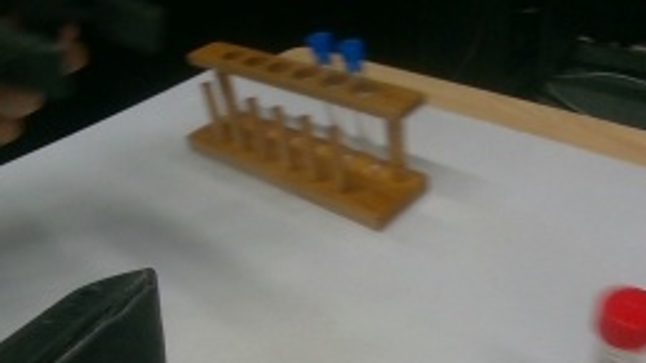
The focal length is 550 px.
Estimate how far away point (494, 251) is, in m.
0.390
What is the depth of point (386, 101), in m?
0.394
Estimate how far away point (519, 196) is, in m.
0.437
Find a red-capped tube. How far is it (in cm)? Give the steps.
Location: (629, 319)
Endpoints: (623, 350), (635, 289)
Span in pixels = sqrt((635 - 623)^2 + (350 - 289)^2) = 62 px
Actual span: about 2.1 cm
Depth = focal length * actual span / span in pixels = 550 * 2.1 / 62 = 18.6 cm
